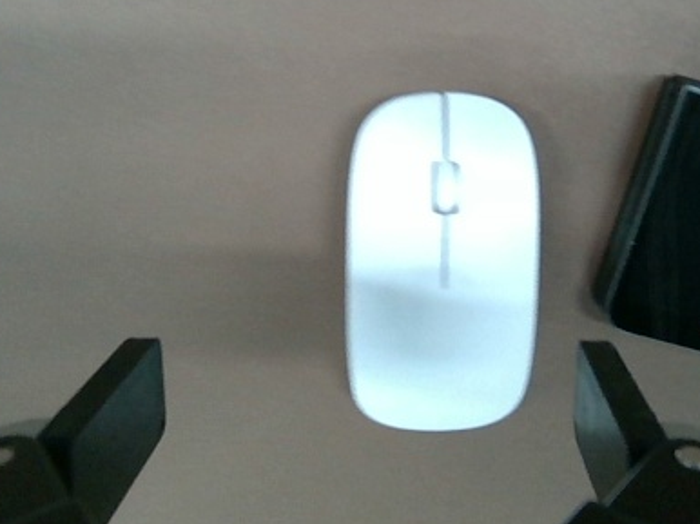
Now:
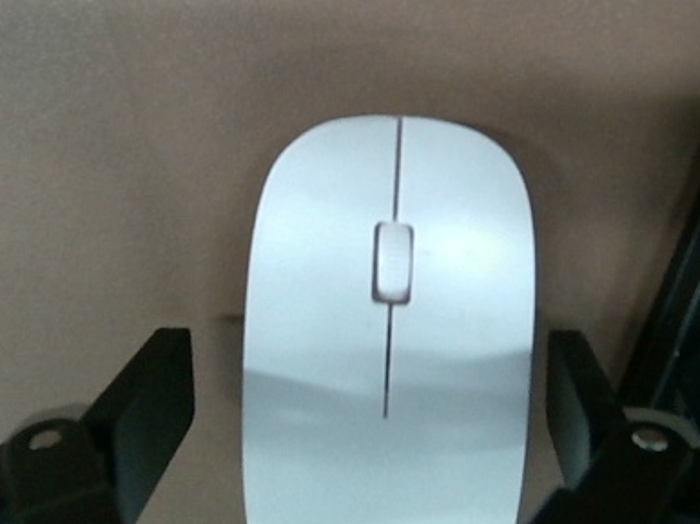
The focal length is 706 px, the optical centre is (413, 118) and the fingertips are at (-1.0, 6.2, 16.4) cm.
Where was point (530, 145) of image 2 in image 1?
[530, 110]
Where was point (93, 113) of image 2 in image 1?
[210, 100]
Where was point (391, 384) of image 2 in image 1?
[447, 267]
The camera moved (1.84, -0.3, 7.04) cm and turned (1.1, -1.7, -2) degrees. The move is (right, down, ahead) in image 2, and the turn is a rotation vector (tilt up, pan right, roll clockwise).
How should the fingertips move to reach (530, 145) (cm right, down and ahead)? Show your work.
In image 1: (530, 110)
Lens distortion: small
Corrected for the turn = (530, 110) rotated by (-1.1, 1.7, 2) degrees = (552, 128)
Disparity in x = 552 - 530 = 22 px
Pixels from centre = 552 - 413 = 139 px
Depth = (focal length * move right - pixels from centre * move ahead) / disparity = (706 * 1.84 - 139 * 7.04) / 22 = (1299.04 - 978.56) / 22 = 320.48 / 22 = 14.6 cm
Right of the camera = (x - centre x) * depth / focal length = (530 - 413) * 14.6 / 706 = 2.4 cm
Down from the camera = (y - centre y) * depth / focal length = (145 - 118) * 14.6 / 706 = 0.6 cm
From the fingertips = (right, down, depth) - fingertips = (2.4, 0.6, 14.6) - (-1.0, 6.2, 16.4) = (3.4, -5.6, -1.8) cm
Between the fingers? no
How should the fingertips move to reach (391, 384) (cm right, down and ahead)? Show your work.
In image 1: (447, 267)
Lens distortion: small
Corrected for the turn = (447, 267) rotated by (-1.1, 1.7, 2) degrees = (463, 283)
Disparity in y = 283 - 384 = -101 px
Pixels from centre = 283 - 118 = 165 px
Depth = (focal length * move down - pixels from centre * move ahead) / disparity = (706 * (-0.3) - 165 * 7.04) / (-101) = (-211.8 - 1161.6) / (-101) = -1373.4 / (-101) = 13.6 cm
Right of the camera = (x - centre x) * depth / focal length = (391 - 413) * 13.6 / 706 = -0.4 cm
Down from the camera = (y - centre y) * depth / focal length = (384 - 118) * 13.6 / 706 = 5.1 cm
From the fingertips = (right, down, depth) - fingertips = (-0.4, 5.1, 13.6) - (-1.0, 6.2, 16.4) = (0.6, -1.1, -2.8) cm
Between the fingers? maybe
